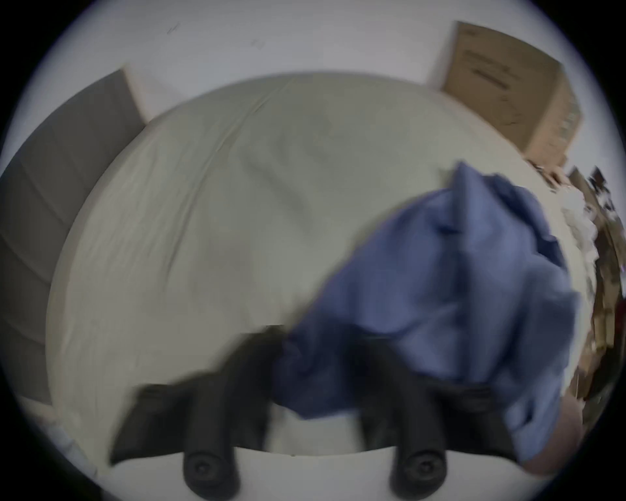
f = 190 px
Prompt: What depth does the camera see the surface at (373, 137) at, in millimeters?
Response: 225 mm

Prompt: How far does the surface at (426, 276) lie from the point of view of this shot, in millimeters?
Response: 146 mm

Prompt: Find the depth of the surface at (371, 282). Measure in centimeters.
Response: 14.1 cm

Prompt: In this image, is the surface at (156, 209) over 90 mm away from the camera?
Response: Yes

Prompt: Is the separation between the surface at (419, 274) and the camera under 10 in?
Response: Yes

